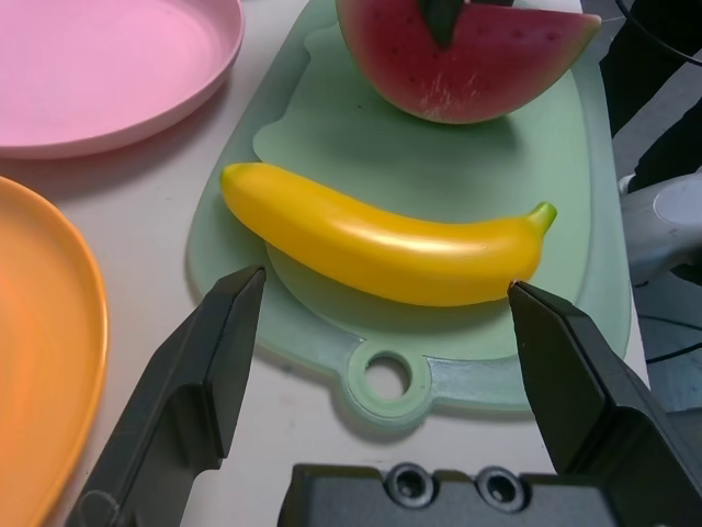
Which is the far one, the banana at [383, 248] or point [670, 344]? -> Point [670, 344].
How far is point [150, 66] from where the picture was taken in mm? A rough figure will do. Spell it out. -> Two hundred sixty-nine millimetres.
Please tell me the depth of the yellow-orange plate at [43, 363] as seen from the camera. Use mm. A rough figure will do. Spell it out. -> One hundred seventy-two millimetres.
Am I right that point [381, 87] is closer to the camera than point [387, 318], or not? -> No.
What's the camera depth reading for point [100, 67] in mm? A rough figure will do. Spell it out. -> Two hundred sixty-five millimetres.
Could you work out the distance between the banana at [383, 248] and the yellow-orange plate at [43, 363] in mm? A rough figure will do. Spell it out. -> One hundred forty-five millimetres.
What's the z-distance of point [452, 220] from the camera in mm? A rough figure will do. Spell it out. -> Two hundred thirty-two millimetres.
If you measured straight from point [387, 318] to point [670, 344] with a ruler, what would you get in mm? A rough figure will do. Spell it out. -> One thousand one hundred ninety-two millimetres.
